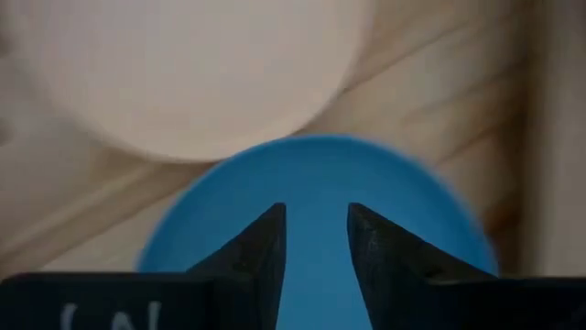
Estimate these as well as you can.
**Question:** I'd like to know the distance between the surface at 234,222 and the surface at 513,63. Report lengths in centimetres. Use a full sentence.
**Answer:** Between the surface at 234,222 and the surface at 513,63, the distance is 19.2 cm.

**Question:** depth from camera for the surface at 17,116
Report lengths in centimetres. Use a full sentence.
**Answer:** The surface at 17,116 has a depth from the camera of 14.6 cm.

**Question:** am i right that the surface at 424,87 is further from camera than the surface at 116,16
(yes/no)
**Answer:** Yes

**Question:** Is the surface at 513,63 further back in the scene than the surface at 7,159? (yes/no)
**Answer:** Yes

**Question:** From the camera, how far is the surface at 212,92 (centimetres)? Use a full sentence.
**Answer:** Looking through the camera, the surface at 212,92 is about 15.7 cm away.

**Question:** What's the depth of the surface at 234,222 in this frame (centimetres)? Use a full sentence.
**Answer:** Judging by eye, the surface at 234,222 is 16.1 cm from the camera.

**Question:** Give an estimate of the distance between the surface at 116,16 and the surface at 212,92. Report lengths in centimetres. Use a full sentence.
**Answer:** As the crow flies, the surface at 116,16 to the surface at 212,92 is 6.0 cm.

